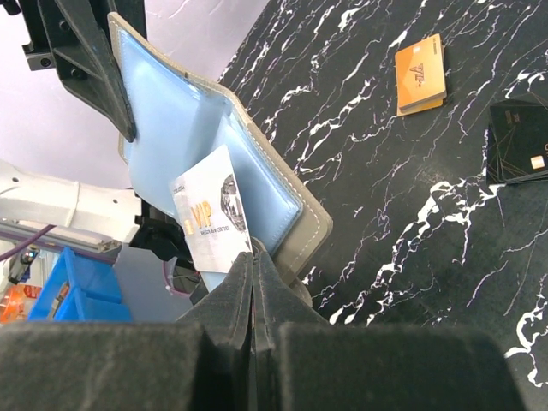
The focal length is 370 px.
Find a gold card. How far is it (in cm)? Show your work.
Position in the image: (419, 60)
Edges: (396, 74), (444, 70)
Size in the image = sqrt((444 - 396)^2 + (74 - 70)^2) = 48 px
Physical size ≈ 5.6 cm
Distance = focal length * physical size / size in the image = 370 * 5.6 / 48 = 43.2 cm
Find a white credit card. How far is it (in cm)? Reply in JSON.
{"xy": [205, 194], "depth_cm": 17.5}
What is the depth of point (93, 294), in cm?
72.9
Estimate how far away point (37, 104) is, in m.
0.687
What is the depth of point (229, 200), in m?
0.155
